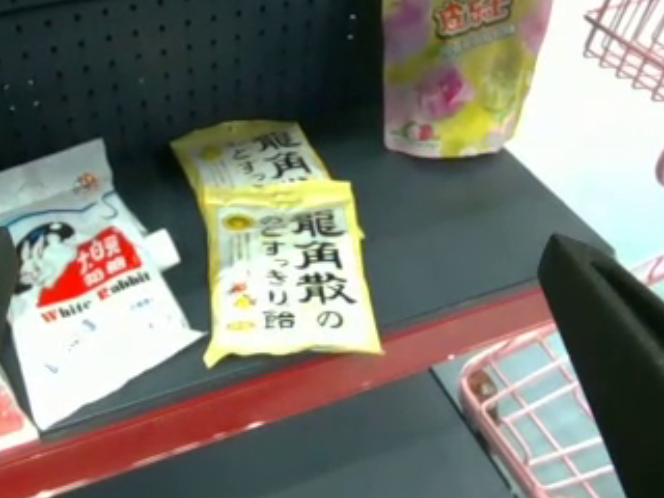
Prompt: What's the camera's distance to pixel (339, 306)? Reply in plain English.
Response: Approximately 0.526 m.

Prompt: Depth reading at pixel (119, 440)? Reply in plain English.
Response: About 0.464 m from the camera.

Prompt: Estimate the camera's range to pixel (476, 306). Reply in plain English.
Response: The camera is 0.579 m from pixel (476, 306).

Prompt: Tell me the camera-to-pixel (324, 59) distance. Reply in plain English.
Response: Approximately 0.704 m.

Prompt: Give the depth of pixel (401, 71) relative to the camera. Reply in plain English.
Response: About 0.669 m.

